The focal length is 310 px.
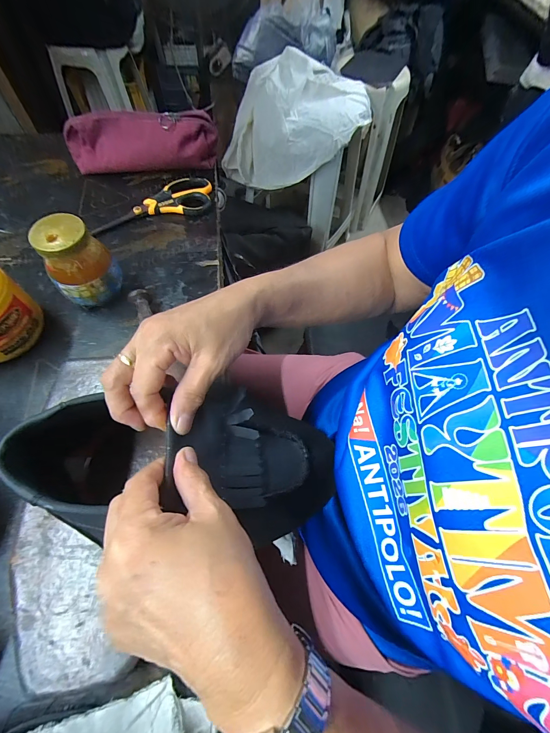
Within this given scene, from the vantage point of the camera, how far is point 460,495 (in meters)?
0.169

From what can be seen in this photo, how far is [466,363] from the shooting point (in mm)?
186

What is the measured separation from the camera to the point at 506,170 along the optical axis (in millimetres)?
187

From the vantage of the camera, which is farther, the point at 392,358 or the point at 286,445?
the point at 286,445

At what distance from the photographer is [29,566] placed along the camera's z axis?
0.246 m

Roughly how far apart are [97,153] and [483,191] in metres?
0.558

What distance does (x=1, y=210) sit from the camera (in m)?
0.461

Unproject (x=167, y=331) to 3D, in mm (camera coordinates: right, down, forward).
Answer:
(-75, -25, 215)

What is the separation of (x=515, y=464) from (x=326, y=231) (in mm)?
1225

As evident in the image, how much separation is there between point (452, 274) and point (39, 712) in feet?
1.393

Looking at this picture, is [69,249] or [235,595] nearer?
[235,595]

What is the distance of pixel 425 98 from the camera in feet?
3.963

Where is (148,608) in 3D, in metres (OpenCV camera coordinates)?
(-0.060, 0.114, 0.145)

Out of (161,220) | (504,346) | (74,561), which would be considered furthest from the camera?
(161,220)

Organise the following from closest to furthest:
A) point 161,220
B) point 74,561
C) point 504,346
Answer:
point 504,346, point 74,561, point 161,220

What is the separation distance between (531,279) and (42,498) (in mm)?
315

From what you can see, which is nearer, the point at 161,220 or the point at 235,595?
the point at 235,595

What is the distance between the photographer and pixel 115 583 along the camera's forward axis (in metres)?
0.148

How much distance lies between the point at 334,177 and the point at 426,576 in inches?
44.11

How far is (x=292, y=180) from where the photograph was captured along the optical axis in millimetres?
980

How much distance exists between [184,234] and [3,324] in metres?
0.251

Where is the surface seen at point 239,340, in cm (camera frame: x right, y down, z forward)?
(-2.8, -2.0, 24.0)

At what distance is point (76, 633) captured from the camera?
0.228 meters
